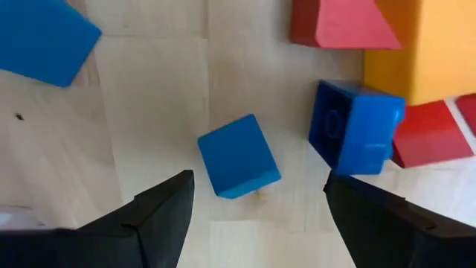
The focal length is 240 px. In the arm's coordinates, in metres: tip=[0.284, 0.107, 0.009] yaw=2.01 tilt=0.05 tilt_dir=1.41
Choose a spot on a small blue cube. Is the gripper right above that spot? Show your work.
Small blue cube: at (238, 155)
Spot straight below the gripper: (261, 176)
Gap right in the picture ~ -0.010 m
Gap up in the picture ~ 0.008 m
Picture right, in the arm's axes = (cos(yaw), sin(yaw)) = (cos(2.01), sin(2.01)) = (-0.425, 0.905)
Picture up, in the arm's axes = (-sin(yaw), cos(yaw)) = (-0.905, -0.425)
Move = gap right * picture right + gap up * picture up = -0.010 * (-0.425, 0.905) + 0.008 * (-0.905, -0.425) = (-0.003, -0.012) m
New position = tip + move = (0.284, 0.107) + (-0.003, -0.012) = (0.281, 0.095) m
Length of the move = sqrt((-0.003)**2 + (-0.012)**2) = 0.012 m
Lined up (within 0.02 m)? 0.012 < 0.02, so yes
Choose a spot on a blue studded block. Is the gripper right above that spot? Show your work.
Blue studded block: at (357, 130)
Spot straight below the gripper: (261, 176)
Gap right in the picture ~ 0.034 m
Gap up in the picture ~ 0.026 m
Picture right, in the arm's axes = (cos(yaw), sin(yaw)) = (cos(2.01), sin(2.01)) = (-0.425, 0.905)
Picture up, in the arm's axes = (-sin(yaw), cos(yaw)) = (-0.905, -0.425)
Move = gap right * picture right + gap up * picture up = 0.034 * (-0.425, 0.905) + 0.026 * (-0.905, -0.425) = (-0.038, 0.020) m
New position = tip + move = (0.284, 0.107) + (-0.038, 0.020) = (0.246, 0.127) m
Length of the move = sqrt((-0.038)**2 + 0.020**2) = 0.043 m
Lined up (within 0.02 m)? 0.043 >= 0.02, so no
